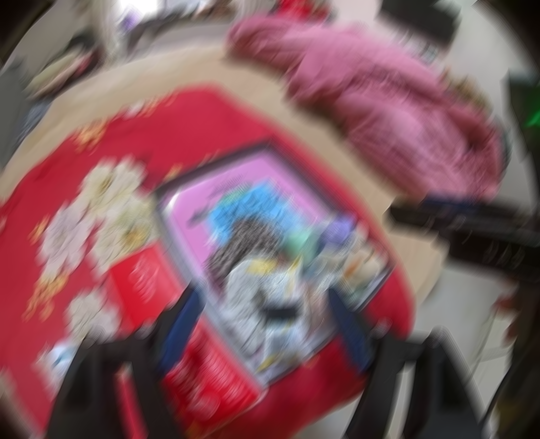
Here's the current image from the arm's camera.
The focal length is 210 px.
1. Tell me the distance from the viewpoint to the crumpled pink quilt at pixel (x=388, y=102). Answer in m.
0.338 m
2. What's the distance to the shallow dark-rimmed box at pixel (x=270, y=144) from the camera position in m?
0.355 m
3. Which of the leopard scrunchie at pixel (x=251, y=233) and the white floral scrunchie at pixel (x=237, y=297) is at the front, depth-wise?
the white floral scrunchie
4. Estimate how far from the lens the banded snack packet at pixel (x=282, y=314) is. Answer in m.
0.186 m
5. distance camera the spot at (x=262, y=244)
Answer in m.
0.240 m
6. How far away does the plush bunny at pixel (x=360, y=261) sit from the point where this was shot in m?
0.221 m
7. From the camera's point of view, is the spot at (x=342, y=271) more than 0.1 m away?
yep
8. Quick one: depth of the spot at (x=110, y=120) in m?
0.389 m
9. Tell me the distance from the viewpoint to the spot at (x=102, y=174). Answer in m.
0.316 m
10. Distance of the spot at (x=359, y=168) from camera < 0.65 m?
yep
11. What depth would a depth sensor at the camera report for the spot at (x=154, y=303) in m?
0.154 m
